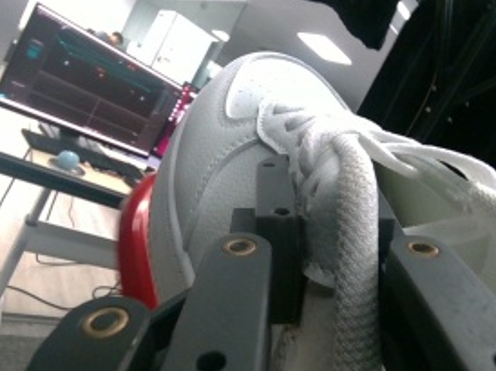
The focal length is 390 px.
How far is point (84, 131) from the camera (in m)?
1.519
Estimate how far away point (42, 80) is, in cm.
134.6
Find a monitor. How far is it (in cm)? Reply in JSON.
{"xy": [73, 84], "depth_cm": 141.4}
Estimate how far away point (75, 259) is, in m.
1.706
